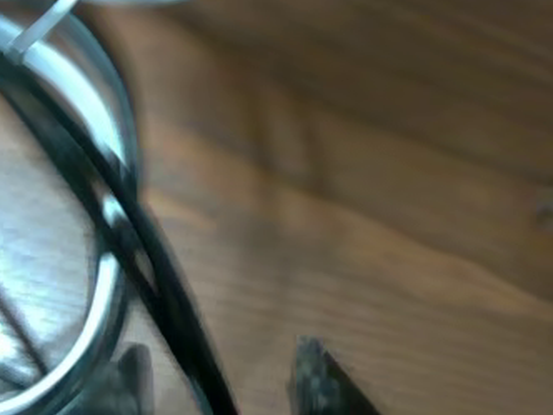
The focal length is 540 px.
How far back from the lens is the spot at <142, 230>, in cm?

15.9 centimetres

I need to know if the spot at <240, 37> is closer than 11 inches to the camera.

yes

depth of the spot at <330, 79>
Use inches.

6.6 inches

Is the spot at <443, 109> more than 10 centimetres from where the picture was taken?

yes

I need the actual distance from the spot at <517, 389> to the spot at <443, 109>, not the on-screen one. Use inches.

4.2 inches

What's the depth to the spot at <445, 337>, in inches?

7.7 inches

